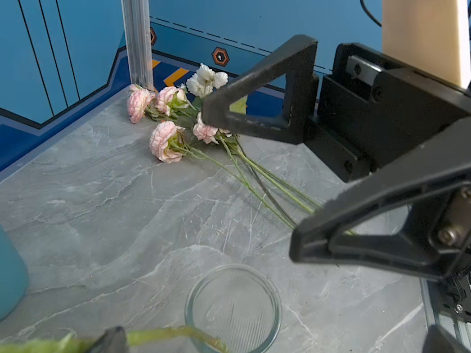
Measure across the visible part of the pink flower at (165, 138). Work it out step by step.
True span ≈ 7.5 cm
Edges: (165, 121), (166, 162)
Span in pixels = √((166 - 165)² + (162 - 121)²) = 41 px
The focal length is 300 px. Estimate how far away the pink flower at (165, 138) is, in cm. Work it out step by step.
Distance from the camera = focal length × true span / span in pixels = 300 × 7.5 / 41 = 54.9 cm
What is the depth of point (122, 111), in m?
0.691
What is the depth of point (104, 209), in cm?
49.0
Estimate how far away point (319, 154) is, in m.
0.205
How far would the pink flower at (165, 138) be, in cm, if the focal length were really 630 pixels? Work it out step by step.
Distance from the camera = focal length × true span / span in pixels = 630 × 7.5 / 41 = 115.2 cm
